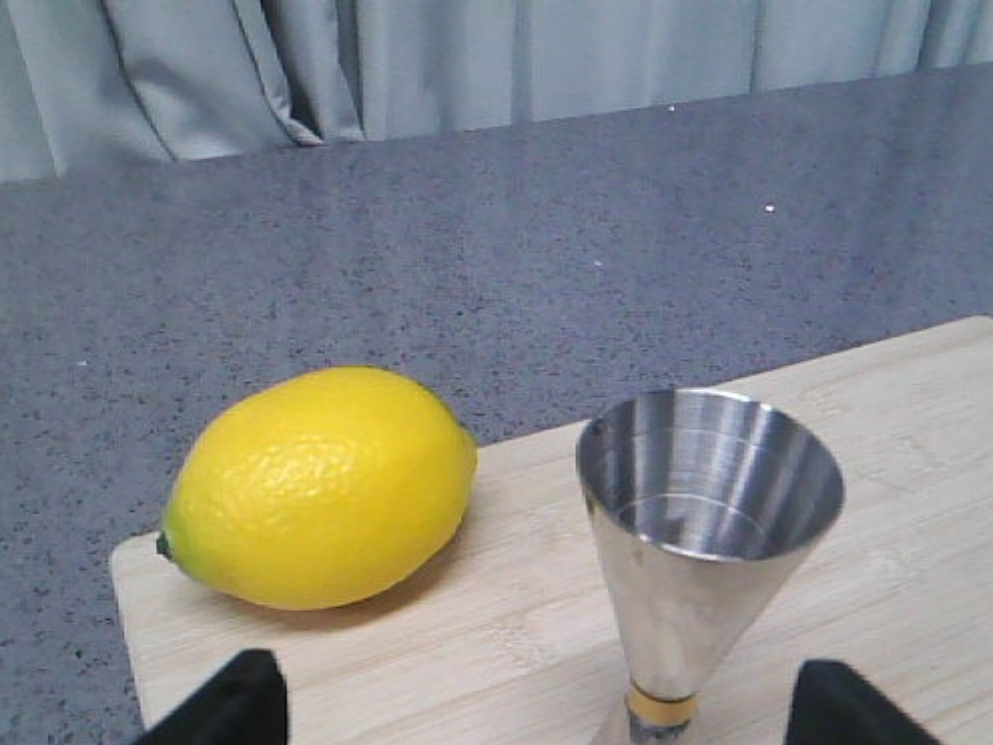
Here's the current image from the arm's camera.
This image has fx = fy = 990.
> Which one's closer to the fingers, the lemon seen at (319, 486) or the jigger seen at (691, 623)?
The jigger
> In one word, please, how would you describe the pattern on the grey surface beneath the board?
Speckled
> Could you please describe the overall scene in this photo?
A yellow lemon and a shiny metal jigger rest on a light wooden board, which sits on a dark grey speckled surface. Pale blue-grey curtains hang in the background. Two dark gripper tips are visible at the bottom edge of the photo.
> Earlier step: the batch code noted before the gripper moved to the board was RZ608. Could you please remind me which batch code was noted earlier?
The batch code noted earlier was RZ608.
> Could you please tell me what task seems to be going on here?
Picking up the jigger
